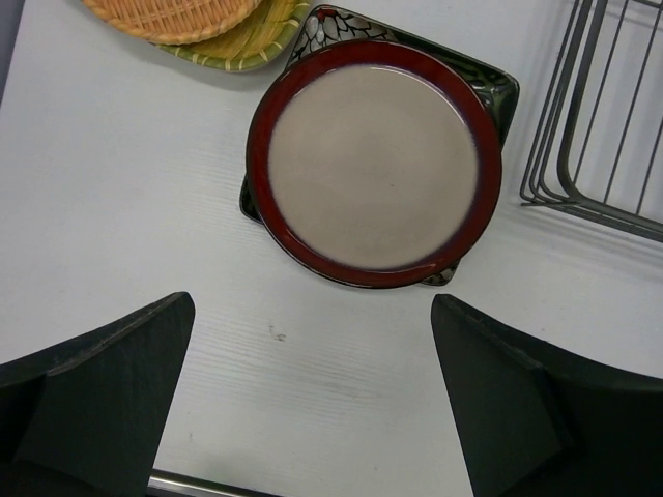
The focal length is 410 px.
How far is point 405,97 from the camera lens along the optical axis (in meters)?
0.335

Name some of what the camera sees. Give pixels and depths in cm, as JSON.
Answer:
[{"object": "dark square plate", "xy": [497, 87], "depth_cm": 33.5}, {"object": "red-rimmed cream plate", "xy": [375, 161], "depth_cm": 33.3}]

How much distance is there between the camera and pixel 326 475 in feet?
1.164

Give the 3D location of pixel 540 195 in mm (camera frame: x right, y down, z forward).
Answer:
(188, -53, 355)

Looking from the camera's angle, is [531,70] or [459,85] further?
[531,70]

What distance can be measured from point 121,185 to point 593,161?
42.0 centimetres

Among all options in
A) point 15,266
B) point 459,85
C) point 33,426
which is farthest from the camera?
point 15,266

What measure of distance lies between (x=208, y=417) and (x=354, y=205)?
224 millimetres

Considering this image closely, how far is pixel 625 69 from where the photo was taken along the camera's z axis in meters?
0.359

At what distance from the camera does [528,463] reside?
80 mm

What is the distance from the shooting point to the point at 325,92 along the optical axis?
33.1cm

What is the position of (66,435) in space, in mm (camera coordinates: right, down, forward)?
(-51, 35, 78)

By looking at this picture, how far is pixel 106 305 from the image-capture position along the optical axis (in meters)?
0.353

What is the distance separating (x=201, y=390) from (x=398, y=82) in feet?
1.028

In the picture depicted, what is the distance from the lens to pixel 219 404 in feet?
1.161

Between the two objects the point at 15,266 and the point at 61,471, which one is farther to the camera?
the point at 15,266

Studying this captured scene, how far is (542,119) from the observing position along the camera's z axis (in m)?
0.358

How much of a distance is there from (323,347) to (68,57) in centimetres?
34.2
